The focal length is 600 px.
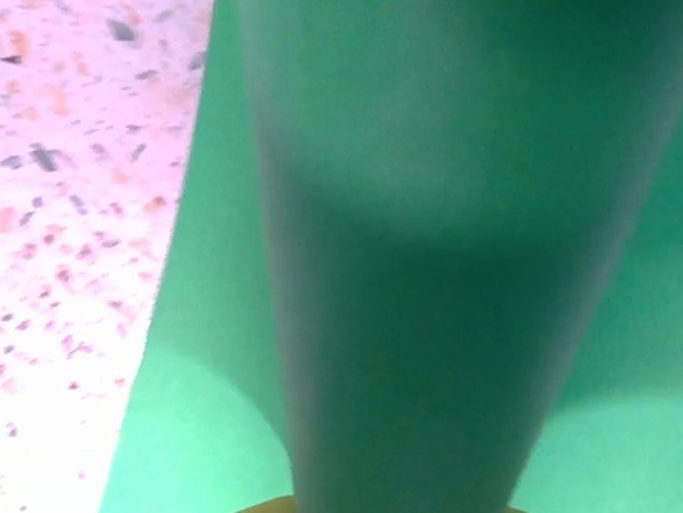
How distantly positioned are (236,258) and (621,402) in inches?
2.95

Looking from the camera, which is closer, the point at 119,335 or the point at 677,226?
the point at 677,226

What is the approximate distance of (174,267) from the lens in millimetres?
110

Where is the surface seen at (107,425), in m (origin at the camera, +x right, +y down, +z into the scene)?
(-0.049, 0.035, 0.124)

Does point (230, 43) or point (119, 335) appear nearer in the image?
point (230, 43)

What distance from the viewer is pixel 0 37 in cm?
10.1

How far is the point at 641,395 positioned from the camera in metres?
0.105

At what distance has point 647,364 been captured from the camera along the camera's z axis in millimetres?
103

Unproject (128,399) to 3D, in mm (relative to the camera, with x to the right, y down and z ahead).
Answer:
(-43, 29, 121)

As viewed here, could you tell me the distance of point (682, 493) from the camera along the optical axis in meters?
0.110

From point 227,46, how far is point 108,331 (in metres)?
0.058

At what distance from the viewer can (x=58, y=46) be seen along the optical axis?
0.101 metres

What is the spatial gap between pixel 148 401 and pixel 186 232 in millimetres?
38

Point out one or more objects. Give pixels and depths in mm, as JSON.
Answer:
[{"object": "sheet", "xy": [458, 282], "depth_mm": 46}]

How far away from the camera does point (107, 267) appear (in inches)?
4.41

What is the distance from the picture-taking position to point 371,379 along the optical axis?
0.166ft

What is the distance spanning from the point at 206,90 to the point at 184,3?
0.013 meters
